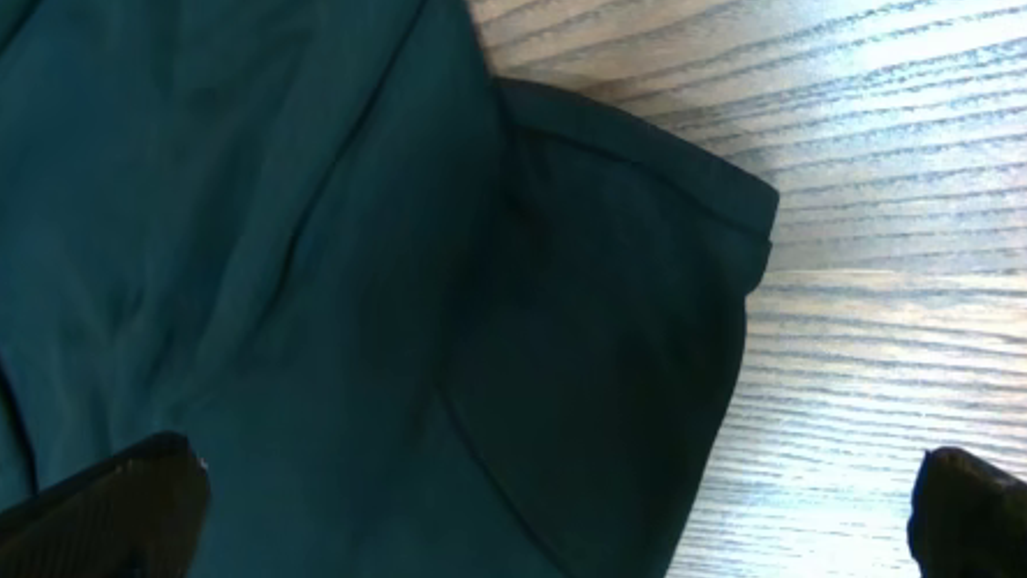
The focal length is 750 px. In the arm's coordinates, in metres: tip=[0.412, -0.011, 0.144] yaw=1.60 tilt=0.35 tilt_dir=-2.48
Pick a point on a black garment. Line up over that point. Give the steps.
Black garment: at (211, 220)
Going straight down, the gripper lands at: (655, 243)
Offset right in the picture ≈ -0.141 m
Offset up in the picture ≈ 0.003 m
Picture right, in the arm's axes = (cos(yaw), sin(yaw)) = (cos(1.60), sin(1.60)) = (-0.029, 1.000)
Picture up, in the arm's axes = (-sin(yaw), cos(yaw)) = (-1.000, -0.029)
Move = offset right · picture right + offset up · picture up = -0.141 · (-0.029, 1.000) + 0.003 · (-1.000, -0.029) = (0.001, -0.141) m
New position = tip + move = (0.412, -0.011) + (0.001, -0.141) = (0.413, -0.152) m
Length of the move = √(0.001² + (-0.141)²) = 0.141 m
Lined up before the move (within 0.02 m)? 0.141 ≥ 0.02, so no
